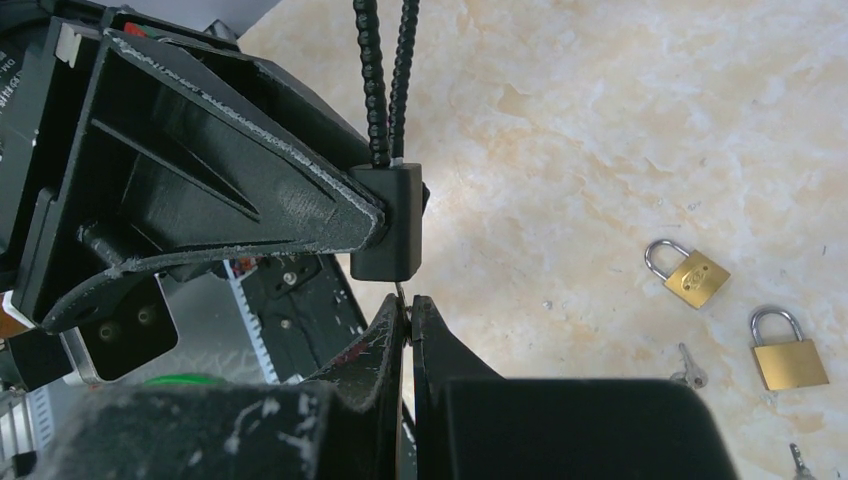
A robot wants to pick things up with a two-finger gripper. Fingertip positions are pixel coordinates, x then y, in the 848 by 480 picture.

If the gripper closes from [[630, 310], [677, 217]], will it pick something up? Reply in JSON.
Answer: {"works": false, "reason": "misses"}

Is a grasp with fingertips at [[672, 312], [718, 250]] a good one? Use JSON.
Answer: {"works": true}

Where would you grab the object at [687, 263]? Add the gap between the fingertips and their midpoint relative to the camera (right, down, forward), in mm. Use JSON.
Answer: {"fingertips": [[664, 258], [724, 303]], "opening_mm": 54, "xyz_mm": [217, 30, 345]}

